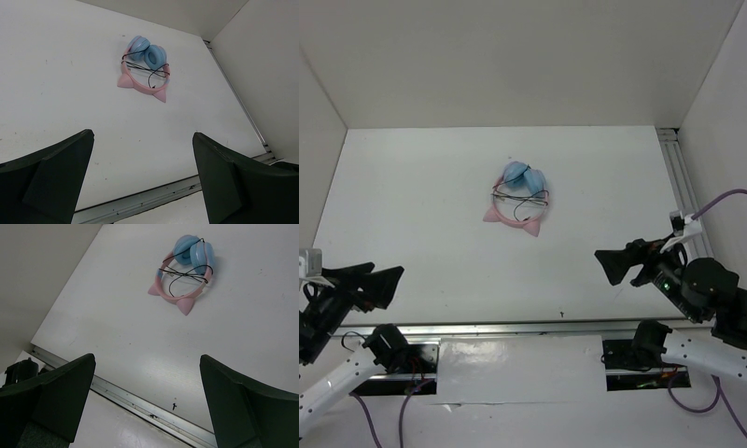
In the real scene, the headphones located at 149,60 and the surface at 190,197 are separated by 45.4 centimeters, point to point.
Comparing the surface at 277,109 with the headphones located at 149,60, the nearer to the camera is the headphones located at 149,60.
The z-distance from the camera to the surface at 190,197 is 47.5 centimeters.
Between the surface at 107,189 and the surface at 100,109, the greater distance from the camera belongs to the surface at 100,109.
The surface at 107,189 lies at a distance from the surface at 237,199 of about 36.5 centimeters.
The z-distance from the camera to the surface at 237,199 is 7.4 centimeters.
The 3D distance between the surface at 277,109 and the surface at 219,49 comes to 46.3 centimeters.
